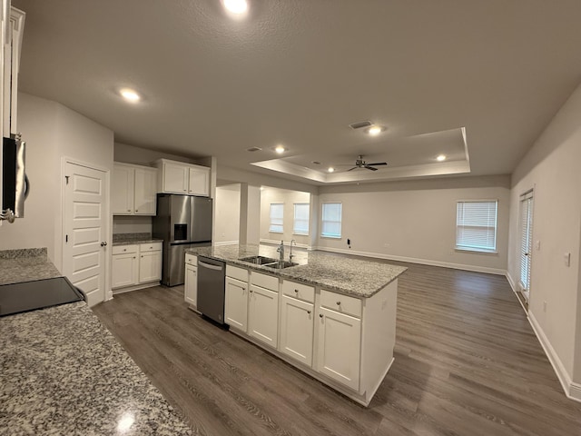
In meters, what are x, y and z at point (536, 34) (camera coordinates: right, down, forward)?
(1.56, -1.16, 1.64)

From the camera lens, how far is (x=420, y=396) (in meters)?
2.12

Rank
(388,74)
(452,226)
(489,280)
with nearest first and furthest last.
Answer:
(388,74) < (489,280) < (452,226)

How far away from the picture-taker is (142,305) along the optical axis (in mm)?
3826

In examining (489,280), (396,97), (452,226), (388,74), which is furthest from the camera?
(452,226)

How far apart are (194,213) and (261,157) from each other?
1.76 metres

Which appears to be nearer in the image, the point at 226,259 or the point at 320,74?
the point at 320,74

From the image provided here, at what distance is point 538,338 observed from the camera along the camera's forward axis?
122 inches

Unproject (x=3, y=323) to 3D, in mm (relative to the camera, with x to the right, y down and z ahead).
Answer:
(-1257, 463, 1130)

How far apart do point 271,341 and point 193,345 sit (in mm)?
887

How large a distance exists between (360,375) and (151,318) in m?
2.78

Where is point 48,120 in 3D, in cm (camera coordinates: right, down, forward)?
(-273, -110, 292)

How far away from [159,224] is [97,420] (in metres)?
4.71

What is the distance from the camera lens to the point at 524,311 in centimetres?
400

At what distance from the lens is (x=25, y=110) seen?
2.75 m

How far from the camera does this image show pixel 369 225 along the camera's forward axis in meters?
8.72

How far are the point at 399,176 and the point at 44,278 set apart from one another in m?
7.40

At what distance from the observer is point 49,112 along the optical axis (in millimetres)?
2914

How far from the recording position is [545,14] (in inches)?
58.3

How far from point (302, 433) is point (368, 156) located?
18.0 feet

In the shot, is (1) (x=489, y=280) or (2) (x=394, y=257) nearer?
(1) (x=489, y=280)

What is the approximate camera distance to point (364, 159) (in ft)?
20.9

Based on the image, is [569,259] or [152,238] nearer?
[569,259]
